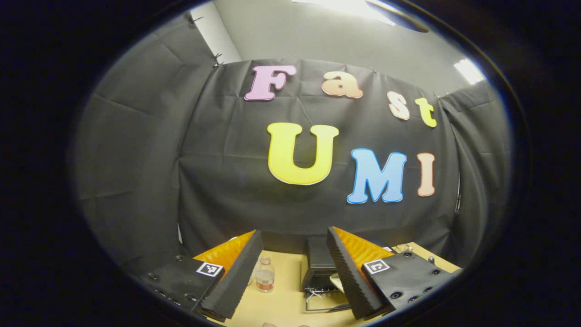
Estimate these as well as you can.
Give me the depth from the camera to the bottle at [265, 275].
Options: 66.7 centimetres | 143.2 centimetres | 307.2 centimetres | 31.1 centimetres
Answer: 31.1 centimetres
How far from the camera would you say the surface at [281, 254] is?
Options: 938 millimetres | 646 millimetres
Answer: 646 millimetres
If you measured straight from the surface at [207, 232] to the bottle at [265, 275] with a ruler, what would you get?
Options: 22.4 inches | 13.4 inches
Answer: 22.4 inches
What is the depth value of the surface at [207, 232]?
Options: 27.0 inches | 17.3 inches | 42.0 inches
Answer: 27.0 inches
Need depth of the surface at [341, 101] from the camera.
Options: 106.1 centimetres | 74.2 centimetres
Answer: 74.2 centimetres
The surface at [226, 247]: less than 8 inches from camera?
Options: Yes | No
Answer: Yes
